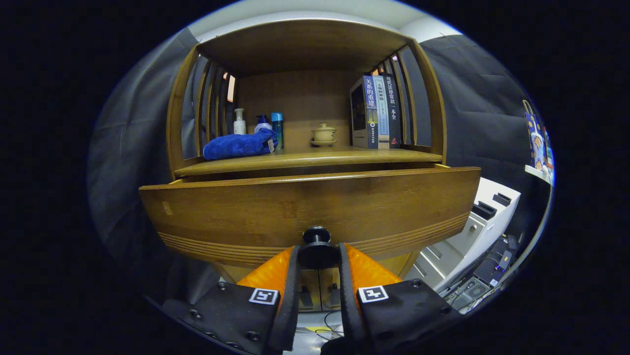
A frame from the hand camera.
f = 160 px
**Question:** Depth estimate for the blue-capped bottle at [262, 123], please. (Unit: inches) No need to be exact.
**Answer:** 21 in

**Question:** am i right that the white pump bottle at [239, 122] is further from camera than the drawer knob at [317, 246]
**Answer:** yes

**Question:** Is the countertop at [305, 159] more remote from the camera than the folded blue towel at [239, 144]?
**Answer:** no

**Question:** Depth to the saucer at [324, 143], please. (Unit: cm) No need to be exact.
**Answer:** 56 cm

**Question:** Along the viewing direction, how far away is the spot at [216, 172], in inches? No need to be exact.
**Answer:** 9 in

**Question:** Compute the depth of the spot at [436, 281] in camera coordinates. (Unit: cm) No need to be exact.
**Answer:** 41 cm

